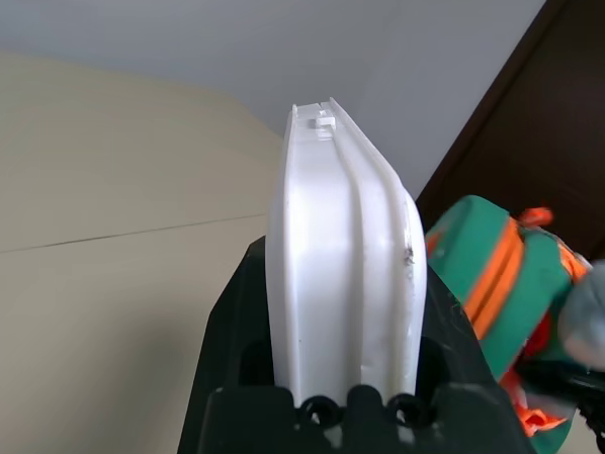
What's the range from the camera to the spot at pixel (287, 356)?
roughly 7.3 centimeters
What's the range from the camera to the spot at pixel (370, 225)?
roughly 7.2 centimeters
What's the range from the camera to the spot at pixel (289, 422)?
roughly 5.9 centimeters
What's the range from the camera to the spot at pixel (354, 325)?
roughly 7.3 centimeters
What's the range from the camera to the spot at pixel (250, 271)?
roughly 9.7 centimeters
What's the range from the camera to the spot at pixel (446, 361)?
roughly 7.1 centimeters
